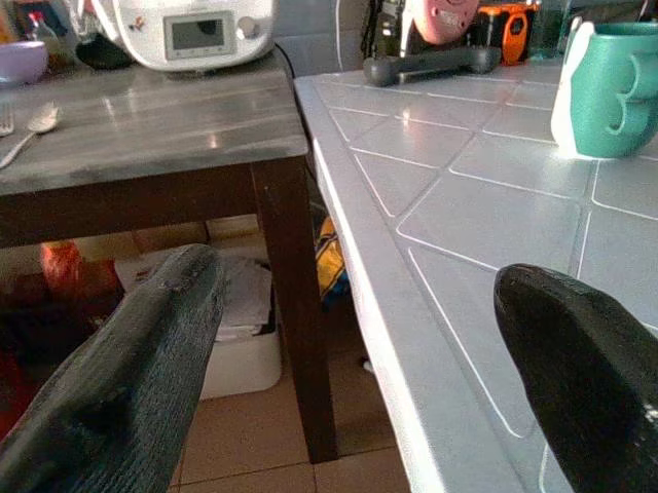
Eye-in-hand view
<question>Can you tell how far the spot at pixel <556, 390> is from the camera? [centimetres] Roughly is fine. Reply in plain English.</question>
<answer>The spot at pixel <556, 390> is at a depth of 8 cm.</answer>
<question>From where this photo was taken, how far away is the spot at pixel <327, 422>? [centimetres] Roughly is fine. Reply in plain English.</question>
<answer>From the lens, the spot at pixel <327, 422> is about 80 cm away.</answer>
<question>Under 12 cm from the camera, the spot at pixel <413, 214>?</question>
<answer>no</answer>
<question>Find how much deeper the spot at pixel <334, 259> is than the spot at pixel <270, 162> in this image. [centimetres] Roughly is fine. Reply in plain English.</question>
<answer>The spot at pixel <334, 259> sits deeper in the scene than the spot at pixel <270, 162>, by 41 cm.</answer>
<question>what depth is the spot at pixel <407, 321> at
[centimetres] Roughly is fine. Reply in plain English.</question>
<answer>In this image, the depth of the spot at pixel <407, 321> is roughly 20 cm.</answer>
